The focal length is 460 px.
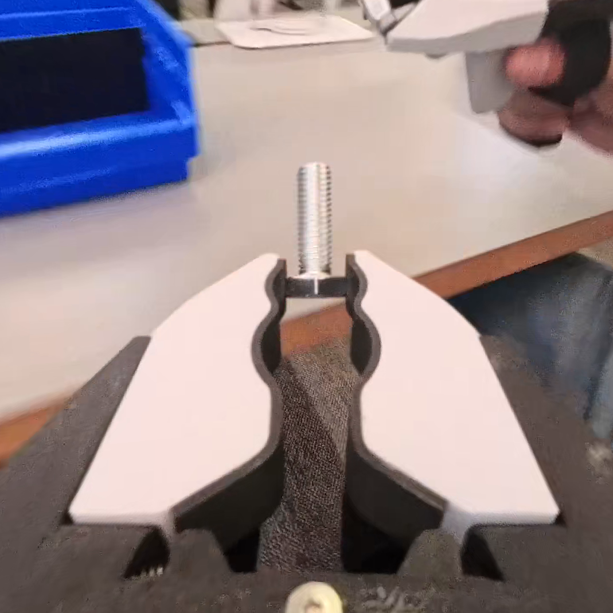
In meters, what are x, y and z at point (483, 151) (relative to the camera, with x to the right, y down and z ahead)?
(0.165, -0.146, 0.421)

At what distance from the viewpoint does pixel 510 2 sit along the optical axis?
0.514 ft

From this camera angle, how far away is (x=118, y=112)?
45.7cm

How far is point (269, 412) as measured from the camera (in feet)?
0.257

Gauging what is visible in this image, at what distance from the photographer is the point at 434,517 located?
0.065 meters

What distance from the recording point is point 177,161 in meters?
0.361

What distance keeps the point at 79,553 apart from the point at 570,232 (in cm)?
36.9

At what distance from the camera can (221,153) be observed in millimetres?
417

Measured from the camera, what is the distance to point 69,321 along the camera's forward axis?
0.861ft

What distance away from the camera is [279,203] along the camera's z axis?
355 mm

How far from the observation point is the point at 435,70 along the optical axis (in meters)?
0.605

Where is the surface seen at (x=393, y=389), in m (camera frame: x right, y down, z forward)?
(0.015, 0.014, 0.082)

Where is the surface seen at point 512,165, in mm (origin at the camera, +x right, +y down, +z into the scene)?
(183, -127, 400)
